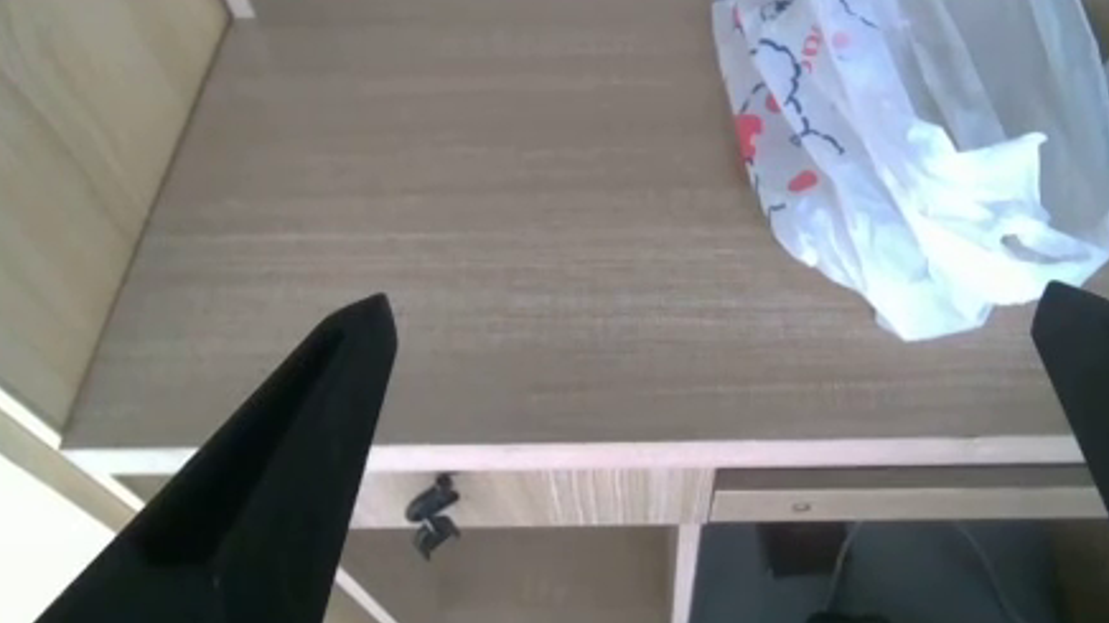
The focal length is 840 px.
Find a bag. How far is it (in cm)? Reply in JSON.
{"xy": [1003, 156], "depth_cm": 33.0}
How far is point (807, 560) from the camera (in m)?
1.10
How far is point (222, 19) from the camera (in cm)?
56.8
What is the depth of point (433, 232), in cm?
47.3
